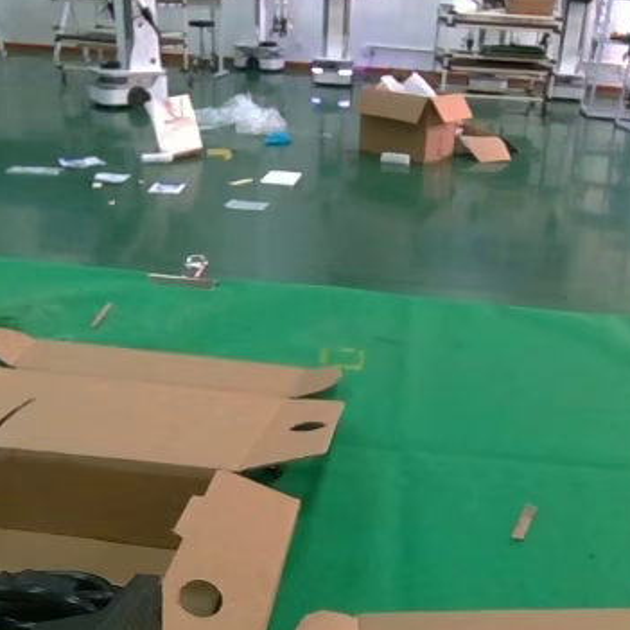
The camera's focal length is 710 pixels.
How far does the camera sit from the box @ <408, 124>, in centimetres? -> Maybe 401.0 cm.
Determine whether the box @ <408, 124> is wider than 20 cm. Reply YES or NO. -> YES
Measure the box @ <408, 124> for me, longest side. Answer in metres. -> I'd put the box @ <408, 124> at 0.560 m.
